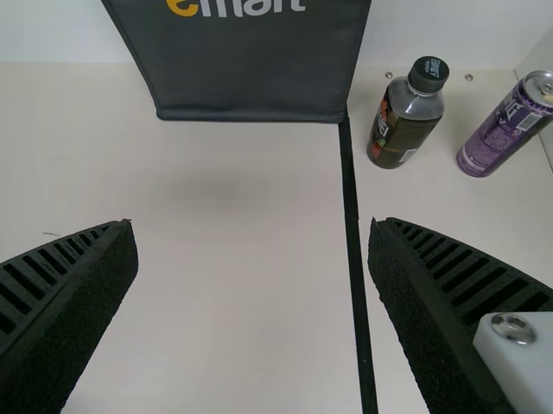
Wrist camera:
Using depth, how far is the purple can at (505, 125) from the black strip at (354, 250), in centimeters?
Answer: 24.3
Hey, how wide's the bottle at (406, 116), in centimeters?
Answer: 7.2
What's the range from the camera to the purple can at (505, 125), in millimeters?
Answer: 417
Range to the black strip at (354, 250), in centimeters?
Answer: 45.6
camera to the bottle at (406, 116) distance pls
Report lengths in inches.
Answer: 15.9
